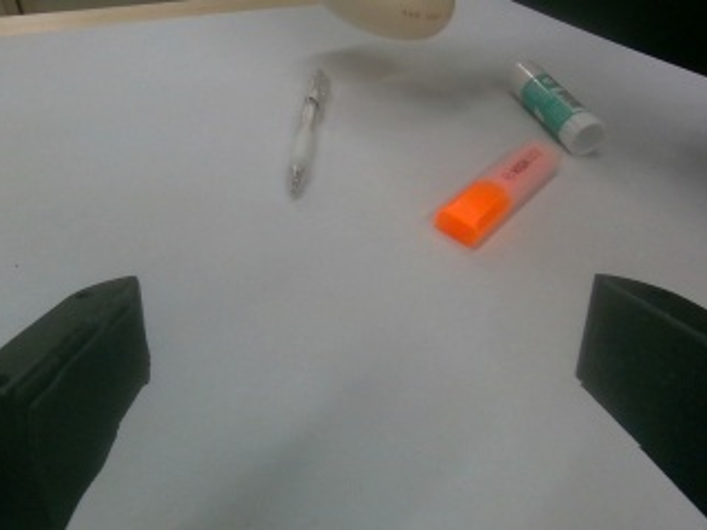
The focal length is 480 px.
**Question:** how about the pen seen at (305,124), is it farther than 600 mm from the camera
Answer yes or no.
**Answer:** no

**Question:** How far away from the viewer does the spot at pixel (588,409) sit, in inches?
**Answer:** Approximately 7.3 in.

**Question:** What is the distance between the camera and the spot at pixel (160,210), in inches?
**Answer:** The camera is 8.6 in from the spot at pixel (160,210).

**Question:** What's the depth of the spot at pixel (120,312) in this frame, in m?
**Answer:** That's 0.076 m.

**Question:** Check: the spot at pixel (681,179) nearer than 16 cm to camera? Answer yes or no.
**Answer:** no

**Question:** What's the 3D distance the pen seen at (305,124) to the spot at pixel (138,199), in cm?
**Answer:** approx 12.1 cm

